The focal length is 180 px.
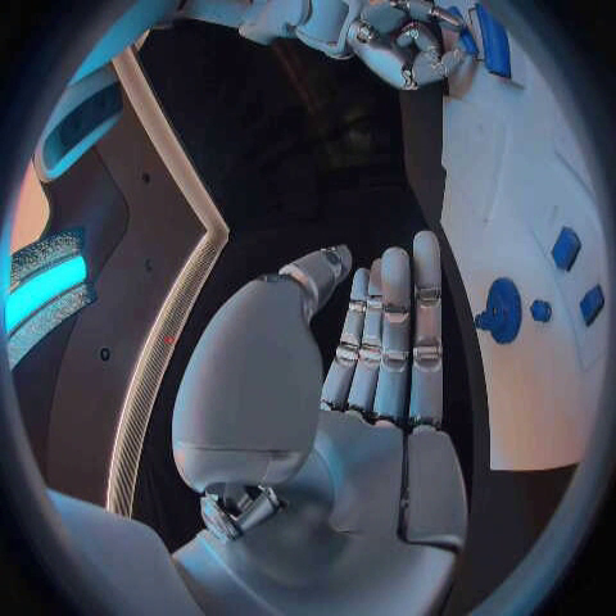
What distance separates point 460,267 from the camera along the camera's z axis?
23.0 centimetres

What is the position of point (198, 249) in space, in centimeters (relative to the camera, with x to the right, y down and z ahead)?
(-110.5, -46.5, 148.4)

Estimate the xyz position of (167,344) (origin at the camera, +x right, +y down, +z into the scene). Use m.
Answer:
(-1.193, 0.247, 1.161)

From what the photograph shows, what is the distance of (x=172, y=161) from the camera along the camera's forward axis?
120.6 centimetres

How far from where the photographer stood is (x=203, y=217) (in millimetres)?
1556

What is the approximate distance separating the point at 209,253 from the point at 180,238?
32.8cm

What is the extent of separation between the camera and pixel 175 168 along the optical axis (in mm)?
1242

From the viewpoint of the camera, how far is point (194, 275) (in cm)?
141.1

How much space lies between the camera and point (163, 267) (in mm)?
1204

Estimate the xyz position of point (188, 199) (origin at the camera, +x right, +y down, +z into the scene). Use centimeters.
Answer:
(-126.0, -90.2, 140.8)

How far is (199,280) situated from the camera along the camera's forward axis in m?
1.44

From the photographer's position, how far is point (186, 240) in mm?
1406

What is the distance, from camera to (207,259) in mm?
1519

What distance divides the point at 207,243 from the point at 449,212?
1887mm
